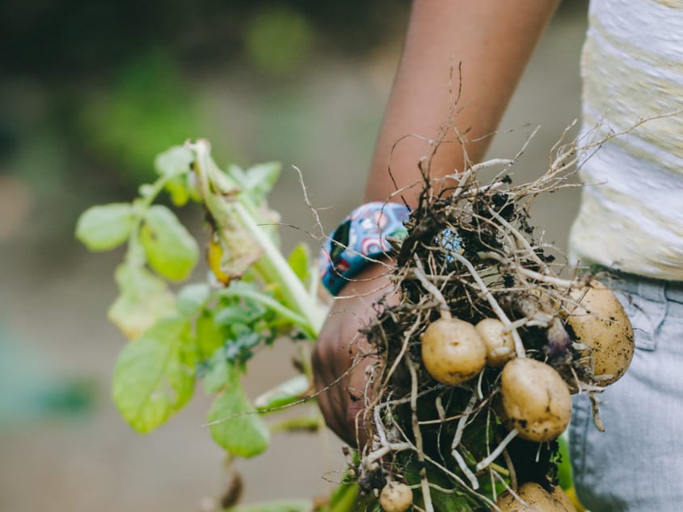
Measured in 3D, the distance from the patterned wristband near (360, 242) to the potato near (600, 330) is 14.0 centimeters.
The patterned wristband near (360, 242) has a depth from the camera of 124.7 centimeters.
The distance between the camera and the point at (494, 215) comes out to 118.6 centimeters.
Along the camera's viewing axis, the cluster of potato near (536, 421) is 113.7 centimeters out.
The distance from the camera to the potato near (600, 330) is 118.9 centimeters.
